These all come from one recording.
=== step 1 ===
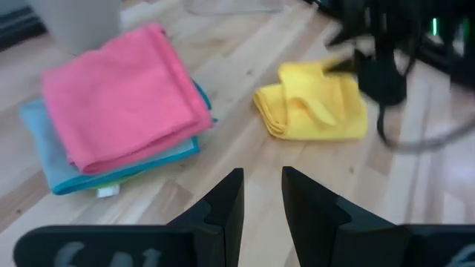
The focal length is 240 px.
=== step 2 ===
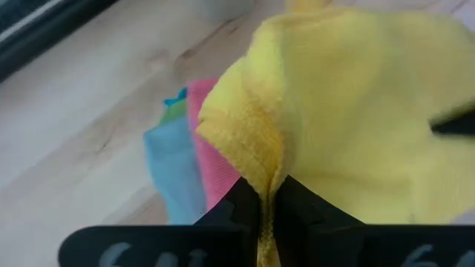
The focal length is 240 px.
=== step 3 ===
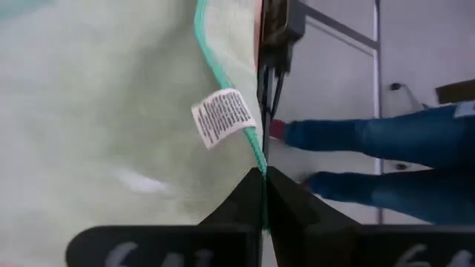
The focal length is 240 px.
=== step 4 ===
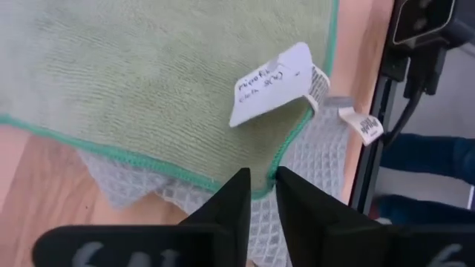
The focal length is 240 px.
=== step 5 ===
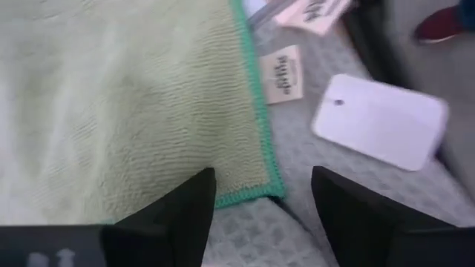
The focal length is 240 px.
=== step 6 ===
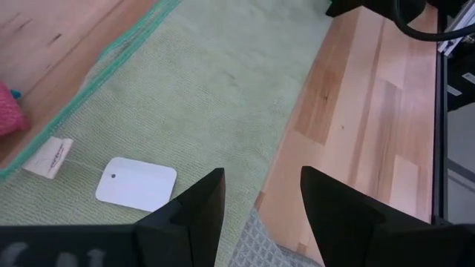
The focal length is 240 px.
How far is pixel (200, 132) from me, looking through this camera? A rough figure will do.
Approx. 22 cm
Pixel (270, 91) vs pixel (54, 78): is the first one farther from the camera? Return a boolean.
True
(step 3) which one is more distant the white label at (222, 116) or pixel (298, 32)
Pixel (298, 32)
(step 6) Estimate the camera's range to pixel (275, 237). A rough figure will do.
Approx. 20 cm
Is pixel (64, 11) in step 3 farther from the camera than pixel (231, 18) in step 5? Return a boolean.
True
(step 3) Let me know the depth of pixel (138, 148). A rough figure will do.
Approx. 21 cm
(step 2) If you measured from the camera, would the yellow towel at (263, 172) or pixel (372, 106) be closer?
The yellow towel at (263, 172)
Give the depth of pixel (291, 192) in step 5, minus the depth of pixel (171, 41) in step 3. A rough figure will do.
-9 cm
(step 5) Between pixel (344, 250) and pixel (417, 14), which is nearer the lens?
Pixel (344, 250)
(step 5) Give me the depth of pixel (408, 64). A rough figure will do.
Approx. 12 cm
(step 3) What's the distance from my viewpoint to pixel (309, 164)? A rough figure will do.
Approx. 133 cm
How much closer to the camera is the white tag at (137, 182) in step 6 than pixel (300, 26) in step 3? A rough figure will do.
7 cm
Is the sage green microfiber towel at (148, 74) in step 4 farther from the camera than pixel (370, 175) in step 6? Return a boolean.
False
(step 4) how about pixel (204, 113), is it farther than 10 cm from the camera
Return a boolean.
True
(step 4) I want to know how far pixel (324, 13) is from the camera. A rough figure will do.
Approx. 19 cm
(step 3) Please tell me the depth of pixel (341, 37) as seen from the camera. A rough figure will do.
Approx. 164 cm
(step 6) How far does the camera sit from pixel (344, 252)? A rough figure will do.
Approx. 7 cm
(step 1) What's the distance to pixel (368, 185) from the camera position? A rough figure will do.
Approx. 35 cm
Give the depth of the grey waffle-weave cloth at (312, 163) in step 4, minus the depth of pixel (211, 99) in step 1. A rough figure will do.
-20 cm
